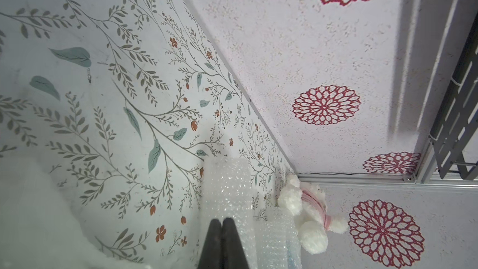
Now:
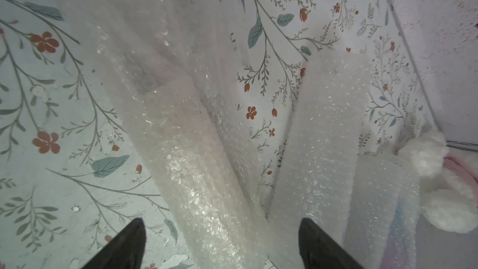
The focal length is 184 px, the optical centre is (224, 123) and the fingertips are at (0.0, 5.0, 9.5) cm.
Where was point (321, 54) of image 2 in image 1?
[213, 151]
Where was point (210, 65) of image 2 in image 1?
[108, 206]
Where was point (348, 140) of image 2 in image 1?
[247, 224]
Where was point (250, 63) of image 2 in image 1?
[152, 185]
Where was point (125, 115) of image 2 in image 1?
out of view
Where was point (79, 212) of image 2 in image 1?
out of view
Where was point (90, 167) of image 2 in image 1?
out of view
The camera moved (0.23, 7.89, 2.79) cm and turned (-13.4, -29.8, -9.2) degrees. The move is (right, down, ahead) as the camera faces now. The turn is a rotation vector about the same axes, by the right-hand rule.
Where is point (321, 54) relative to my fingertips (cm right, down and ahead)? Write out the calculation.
Same point in image 1: (213, 151)
Lens distortion: small, but non-square pixels can throw off triangulation
Depth by eye ≈ 23.8 cm
Right of the camera ≈ 12.7 cm
Down from the camera ≈ -8.4 cm
Offset = (right, down, depth) - fingertips = (12.7, -8.4, 23.8) - (0.0, 5.0, 9.5) = (12.7, -13.4, 14.3) cm
Would the fingertips close on that exact spot? no
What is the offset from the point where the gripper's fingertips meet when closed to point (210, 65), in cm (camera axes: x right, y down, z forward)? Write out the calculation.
Same point in image 1: (108, 206)
Lens distortion: small, but non-square pixels can throw off triangulation
Depth by eye ≈ 20.5 cm
Right of the camera ≈ -1.6 cm
Down from the camera ≈ -6.1 cm
Offset = (right, down, depth) - fingertips = (-1.6, -6.1, 20.5) - (0.0, 5.0, 9.5) = (-1.6, -11.1, 11.0) cm
Would the fingertips close on that exact spot? no
